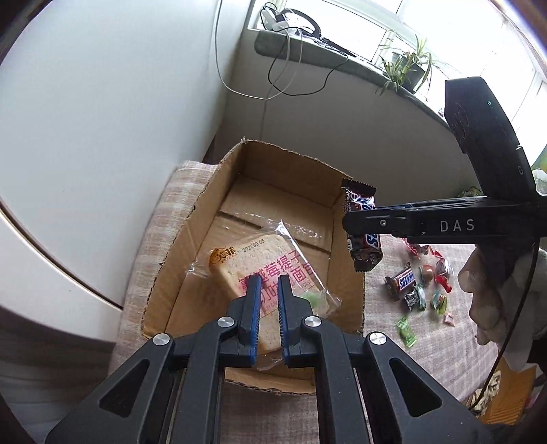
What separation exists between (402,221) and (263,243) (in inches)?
4.93

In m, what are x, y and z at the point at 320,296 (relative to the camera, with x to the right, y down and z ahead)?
(0.047, 0.064, 0.183)

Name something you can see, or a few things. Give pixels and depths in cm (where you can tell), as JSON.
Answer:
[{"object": "open cardboard box", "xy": [191, 239], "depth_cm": 19.4}, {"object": "plant", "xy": [407, 68]}]

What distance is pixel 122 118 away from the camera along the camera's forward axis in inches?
4.92

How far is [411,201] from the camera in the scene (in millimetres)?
834

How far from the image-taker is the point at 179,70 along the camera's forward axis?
190mm

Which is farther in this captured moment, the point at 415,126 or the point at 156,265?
the point at 415,126

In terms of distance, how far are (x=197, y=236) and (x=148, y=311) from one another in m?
0.098

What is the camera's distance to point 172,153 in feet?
0.899

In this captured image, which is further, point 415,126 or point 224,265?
point 415,126

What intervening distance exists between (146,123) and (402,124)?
0.732 meters

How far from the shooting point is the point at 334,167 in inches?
28.67

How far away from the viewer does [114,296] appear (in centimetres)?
16.4

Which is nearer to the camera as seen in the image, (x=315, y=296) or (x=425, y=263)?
(x=315, y=296)

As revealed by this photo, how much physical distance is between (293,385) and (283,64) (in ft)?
2.176

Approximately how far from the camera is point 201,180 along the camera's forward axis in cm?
28.0

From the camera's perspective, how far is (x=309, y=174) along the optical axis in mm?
282

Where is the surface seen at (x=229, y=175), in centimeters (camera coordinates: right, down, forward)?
(-5.1, -6.6, 26.1)
